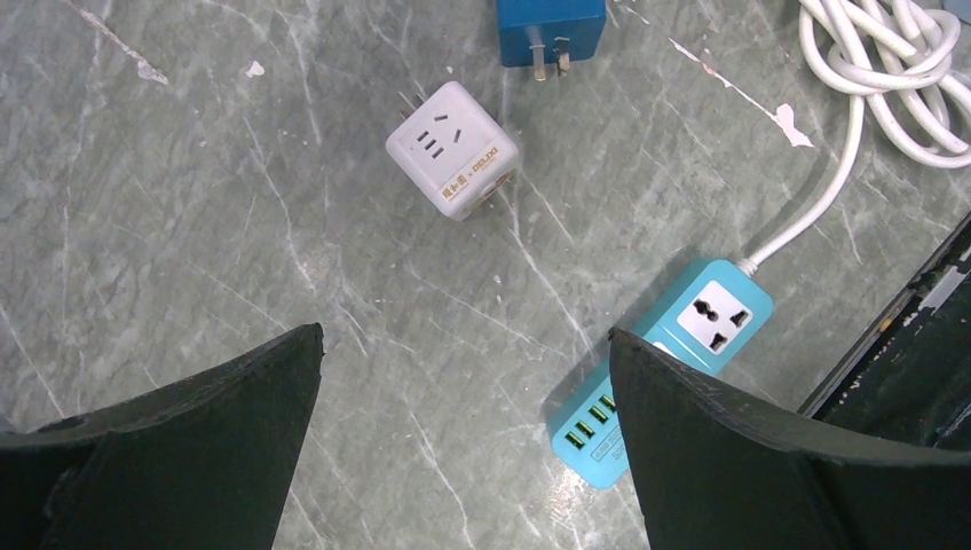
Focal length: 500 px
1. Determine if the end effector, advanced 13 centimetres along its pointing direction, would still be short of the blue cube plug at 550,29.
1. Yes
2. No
1
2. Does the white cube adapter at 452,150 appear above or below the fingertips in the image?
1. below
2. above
2
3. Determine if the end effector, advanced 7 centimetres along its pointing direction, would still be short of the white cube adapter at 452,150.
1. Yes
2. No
1
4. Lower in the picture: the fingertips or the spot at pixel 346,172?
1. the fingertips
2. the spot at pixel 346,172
1
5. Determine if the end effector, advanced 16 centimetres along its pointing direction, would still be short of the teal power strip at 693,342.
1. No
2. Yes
1
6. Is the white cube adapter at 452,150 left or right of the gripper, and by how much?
13 millimetres left
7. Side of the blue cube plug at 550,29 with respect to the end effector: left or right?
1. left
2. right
2
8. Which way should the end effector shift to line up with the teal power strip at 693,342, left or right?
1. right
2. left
1
